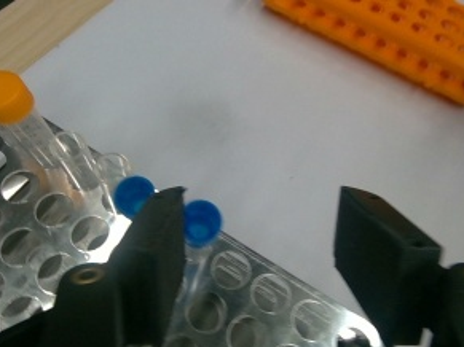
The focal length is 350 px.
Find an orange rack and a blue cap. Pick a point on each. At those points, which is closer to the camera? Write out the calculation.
Orange rack: pixel (447, 42), depth: about 30.8 cm
Blue cap: pixel (134, 190), depth: about 12.4 cm
Comparison: 12.4 < 30.8
Closer to the camera: blue cap
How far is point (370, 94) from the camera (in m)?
0.33
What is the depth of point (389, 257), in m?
0.07
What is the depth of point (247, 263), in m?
0.18
